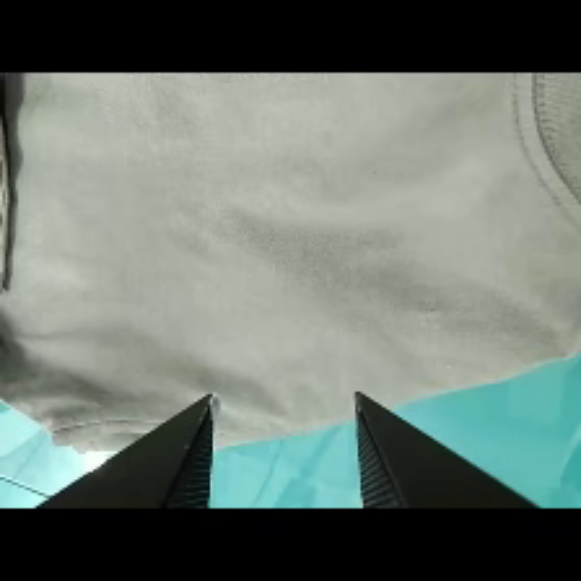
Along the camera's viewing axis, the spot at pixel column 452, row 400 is 289 mm out.
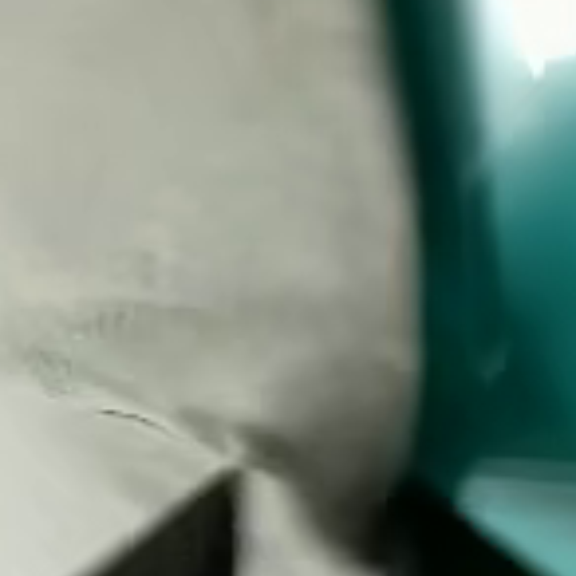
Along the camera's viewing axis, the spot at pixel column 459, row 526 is 137 mm out.
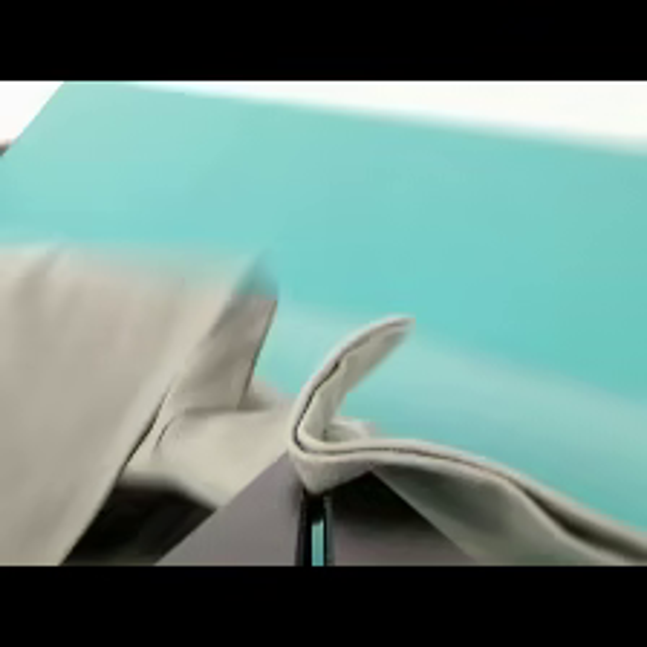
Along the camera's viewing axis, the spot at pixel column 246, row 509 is 124 mm out.
